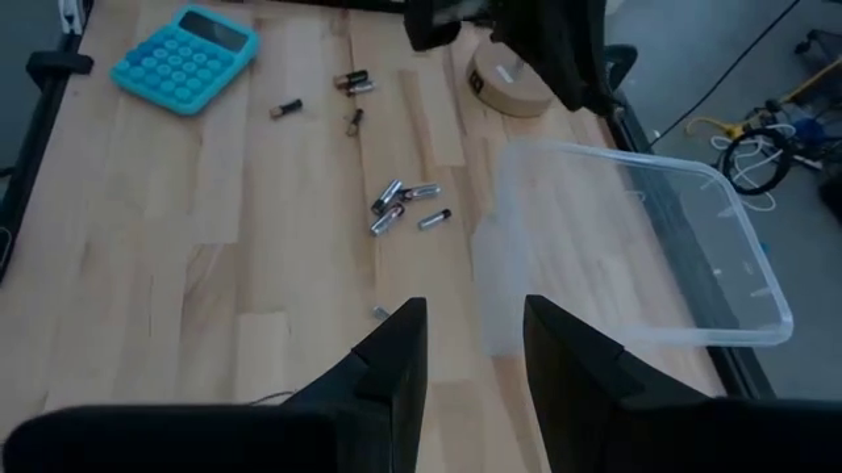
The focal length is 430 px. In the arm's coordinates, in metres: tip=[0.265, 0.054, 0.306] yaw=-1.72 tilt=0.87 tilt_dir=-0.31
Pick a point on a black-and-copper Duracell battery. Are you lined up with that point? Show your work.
Black-and-copper Duracell battery: pixel (396, 210)
Where the gripper would land, going straight down: (372, 427)
Error right in the image ≈ 0.014 m
Error up in the image ≈ 0.230 m
Image right, in the arm's axes = (cos(yaw), sin(yaw)) = (cos(-1.72), sin(-1.72)) = (-0.149, -0.989)
Image up, in the arm's axes = (-sin(yaw), cos(yaw)) = (0.989, -0.149)
Move = error right · image right + error up · image up = 0.014 · (-0.149, -0.989) + 0.230 · (0.989, -0.149) = (0.225, -0.048) m
Goal = tip + move = (0.265, 0.054) + (0.225, -0.048) = (0.490, 0.006) m
Distance to move = √(0.225² + (-0.048)²) = 0.230 m
Lined up (within 0.02 m)? 0.230 ≥ 0.02, so no
